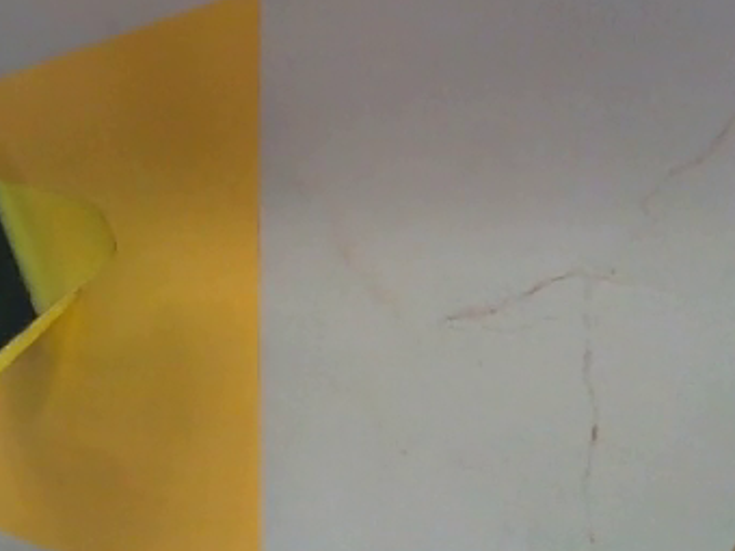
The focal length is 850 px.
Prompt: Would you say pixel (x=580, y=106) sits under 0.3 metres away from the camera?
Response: Yes.

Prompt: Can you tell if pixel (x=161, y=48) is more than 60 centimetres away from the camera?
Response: No.

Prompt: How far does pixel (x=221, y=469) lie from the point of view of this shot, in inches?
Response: 10.4 inches.

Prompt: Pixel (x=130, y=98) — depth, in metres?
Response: 0.295 metres.

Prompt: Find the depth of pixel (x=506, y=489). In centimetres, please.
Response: 20.3 centimetres.

